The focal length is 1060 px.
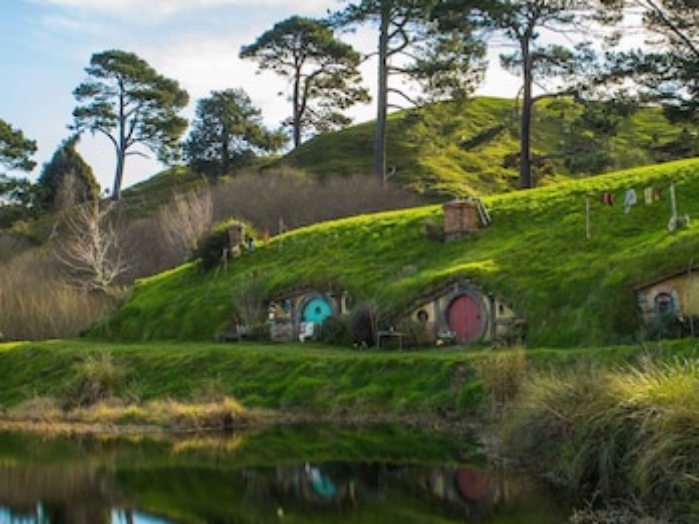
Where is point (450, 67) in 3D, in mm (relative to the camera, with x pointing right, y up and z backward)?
(5493, 10510, -56855)

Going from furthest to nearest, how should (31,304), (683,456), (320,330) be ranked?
(31,304), (320,330), (683,456)

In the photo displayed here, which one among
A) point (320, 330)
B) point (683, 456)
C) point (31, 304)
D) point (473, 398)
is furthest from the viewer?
point (31, 304)

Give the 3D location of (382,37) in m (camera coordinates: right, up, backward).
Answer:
(1.84, 12.31, -57.78)

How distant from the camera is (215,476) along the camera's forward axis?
73.2 ft

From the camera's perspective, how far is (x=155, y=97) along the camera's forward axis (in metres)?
74.7

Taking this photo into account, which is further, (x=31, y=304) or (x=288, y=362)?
(x=31, y=304)

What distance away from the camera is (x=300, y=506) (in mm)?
18546

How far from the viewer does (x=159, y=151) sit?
7578 centimetres

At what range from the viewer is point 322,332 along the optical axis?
1498 inches

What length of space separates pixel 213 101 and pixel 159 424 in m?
48.6

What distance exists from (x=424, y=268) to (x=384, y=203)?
1937 centimetres

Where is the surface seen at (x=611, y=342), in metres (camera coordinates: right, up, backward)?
(7.07, -2.16, -28.23)

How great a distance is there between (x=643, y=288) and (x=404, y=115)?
5000cm

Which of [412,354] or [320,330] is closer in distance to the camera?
[412,354]

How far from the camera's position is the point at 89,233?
57680 mm

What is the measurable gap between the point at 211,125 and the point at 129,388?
4358 centimetres

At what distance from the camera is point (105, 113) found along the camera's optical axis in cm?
7390

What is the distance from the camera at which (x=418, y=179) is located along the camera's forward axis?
65757 millimetres

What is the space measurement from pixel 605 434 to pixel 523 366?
27.3ft

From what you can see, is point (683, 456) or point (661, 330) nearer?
point (683, 456)

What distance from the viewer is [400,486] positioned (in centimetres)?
1951

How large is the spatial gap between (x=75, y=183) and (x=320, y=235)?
106 feet
